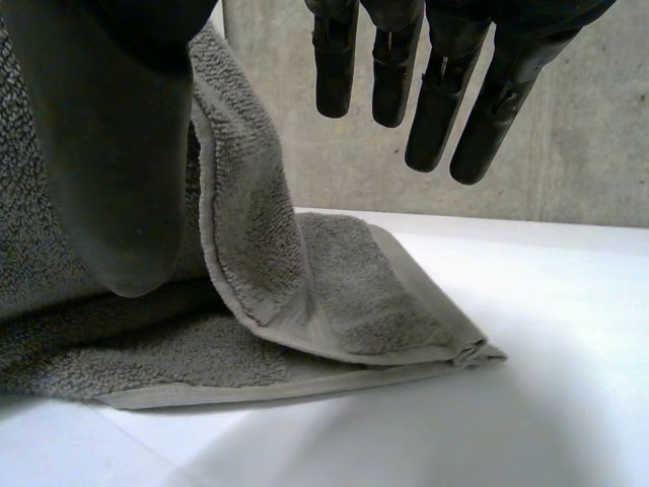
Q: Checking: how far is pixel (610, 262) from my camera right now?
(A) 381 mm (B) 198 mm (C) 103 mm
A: A
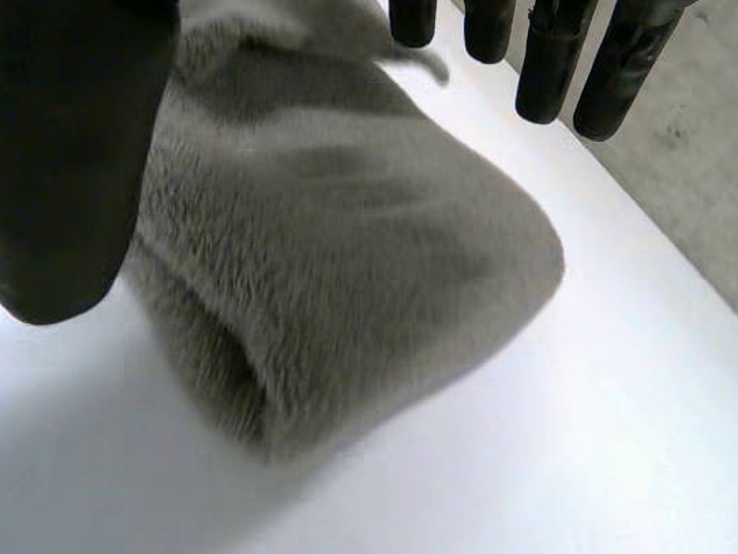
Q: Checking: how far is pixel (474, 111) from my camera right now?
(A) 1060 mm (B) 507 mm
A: B
